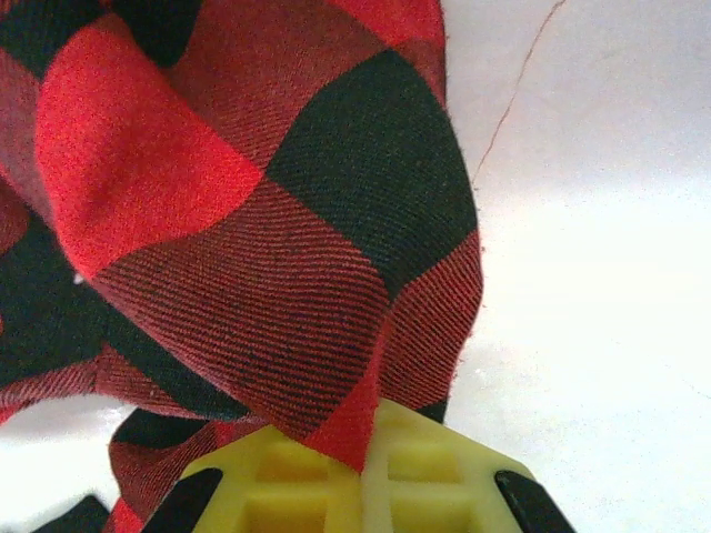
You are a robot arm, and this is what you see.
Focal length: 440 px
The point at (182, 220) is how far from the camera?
I'd estimate 8.5 centimetres.

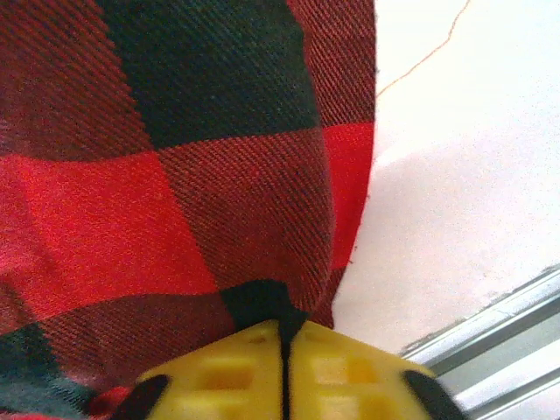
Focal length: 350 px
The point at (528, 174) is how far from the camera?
I'd estimate 9.0 centimetres.

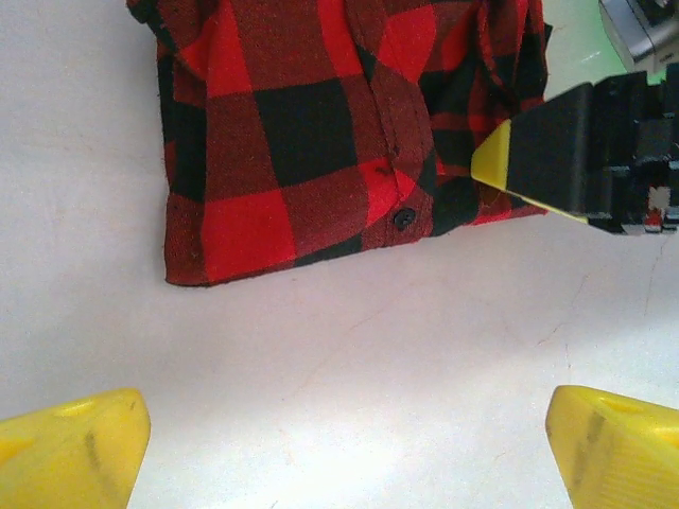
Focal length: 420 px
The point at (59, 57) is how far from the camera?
I'd estimate 17.9 centimetres.

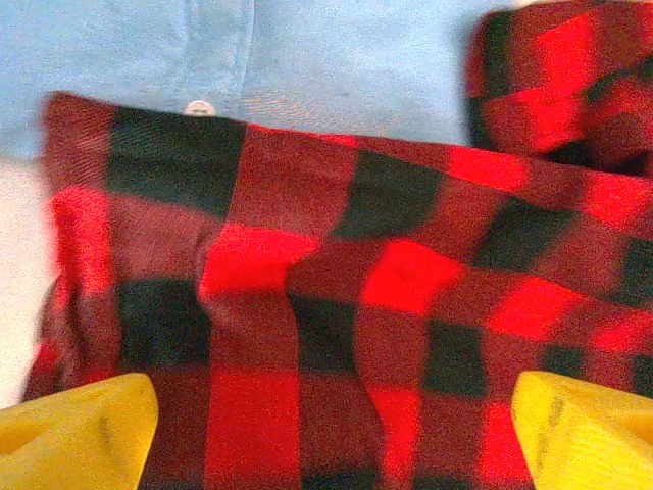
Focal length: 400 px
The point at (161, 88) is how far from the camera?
I'd estimate 14.3 centimetres.

